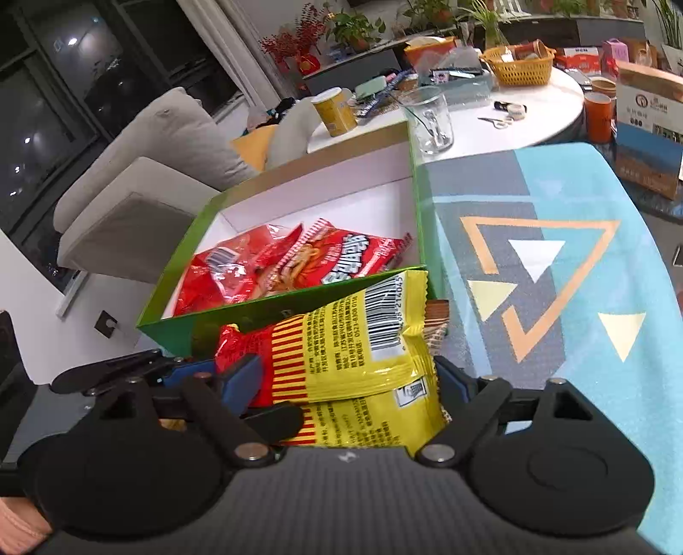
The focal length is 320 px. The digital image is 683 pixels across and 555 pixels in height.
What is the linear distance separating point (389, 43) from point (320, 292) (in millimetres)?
2186

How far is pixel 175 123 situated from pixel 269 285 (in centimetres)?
40.3

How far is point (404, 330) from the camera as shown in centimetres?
13.3

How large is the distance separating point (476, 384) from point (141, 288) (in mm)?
1415

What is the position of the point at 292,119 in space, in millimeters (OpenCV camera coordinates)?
(-149, -468, 813)

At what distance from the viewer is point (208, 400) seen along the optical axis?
0.076m

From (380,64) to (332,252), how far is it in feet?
6.841

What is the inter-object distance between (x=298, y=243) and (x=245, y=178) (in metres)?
0.405

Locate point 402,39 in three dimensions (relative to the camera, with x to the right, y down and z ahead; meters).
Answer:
(0.385, -1.631, 1.630)

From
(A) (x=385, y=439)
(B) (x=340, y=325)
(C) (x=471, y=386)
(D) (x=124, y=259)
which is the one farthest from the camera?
(D) (x=124, y=259)

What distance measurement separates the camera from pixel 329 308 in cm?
14.7

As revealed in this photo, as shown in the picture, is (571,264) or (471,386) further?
(571,264)

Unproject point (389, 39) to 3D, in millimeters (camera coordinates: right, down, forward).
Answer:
(302, -1673, 1684)

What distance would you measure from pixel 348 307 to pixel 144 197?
0.448 metres

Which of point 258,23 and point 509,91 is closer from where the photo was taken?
point 509,91

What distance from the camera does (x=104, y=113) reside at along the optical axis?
106.4 cm

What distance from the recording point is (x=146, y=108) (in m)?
0.438

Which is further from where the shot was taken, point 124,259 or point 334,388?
point 124,259

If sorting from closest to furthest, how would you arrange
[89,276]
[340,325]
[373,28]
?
[340,325] < [89,276] < [373,28]

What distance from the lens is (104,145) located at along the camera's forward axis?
1.058 meters

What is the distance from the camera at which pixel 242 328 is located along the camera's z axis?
222 mm

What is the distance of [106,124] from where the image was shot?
3.547ft

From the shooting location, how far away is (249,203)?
1.262 feet
